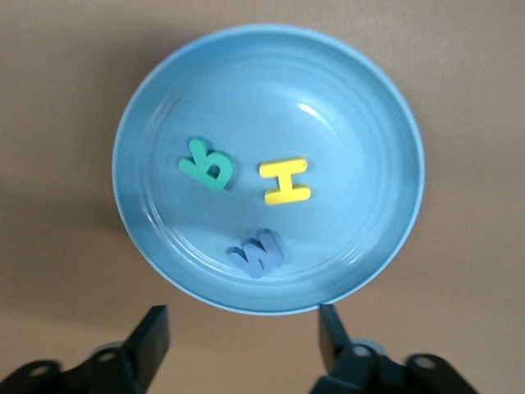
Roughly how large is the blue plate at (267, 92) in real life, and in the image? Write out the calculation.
Actual size ≈ 19.3 cm
Opposite edges: (113, 169), (423, 169)
Size in the image = 423 - 113 = 310 px
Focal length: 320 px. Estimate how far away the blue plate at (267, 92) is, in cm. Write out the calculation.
Distance = focal length * actual size / size in the image = 320 * 19.3 / 310 = 19.9 cm
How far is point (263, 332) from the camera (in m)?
0.285
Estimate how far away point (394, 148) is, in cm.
19.9
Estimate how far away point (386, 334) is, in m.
0.282
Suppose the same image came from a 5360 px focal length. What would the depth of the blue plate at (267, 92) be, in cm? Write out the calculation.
Distance = focal length * actual size / size in the image = 5360 * 19.3 / 310 = 333.7 cm
